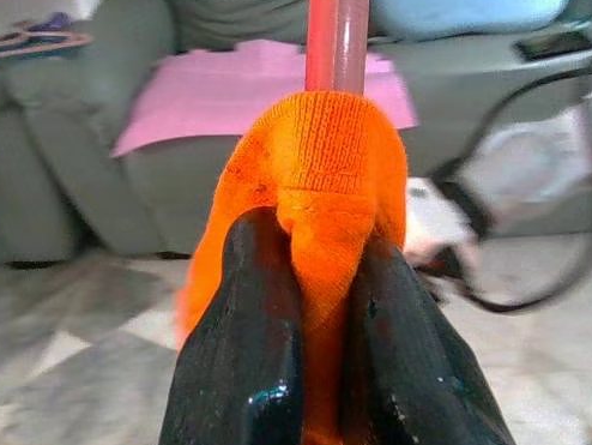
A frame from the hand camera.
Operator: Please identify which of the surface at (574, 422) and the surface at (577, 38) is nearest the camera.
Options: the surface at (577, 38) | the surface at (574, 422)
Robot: the surface at (574, 422)
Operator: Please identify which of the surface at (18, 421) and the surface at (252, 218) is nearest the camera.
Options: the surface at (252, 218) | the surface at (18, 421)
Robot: the surface at (252, 218)
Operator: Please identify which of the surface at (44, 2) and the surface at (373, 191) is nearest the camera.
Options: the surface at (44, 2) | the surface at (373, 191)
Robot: the surface at (373, 191)
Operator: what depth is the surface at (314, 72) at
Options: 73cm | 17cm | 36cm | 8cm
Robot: 8cm
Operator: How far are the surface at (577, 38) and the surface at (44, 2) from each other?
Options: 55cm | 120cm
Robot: 120cm
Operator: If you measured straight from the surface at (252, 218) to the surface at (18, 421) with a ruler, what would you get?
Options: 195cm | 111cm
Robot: 111cm
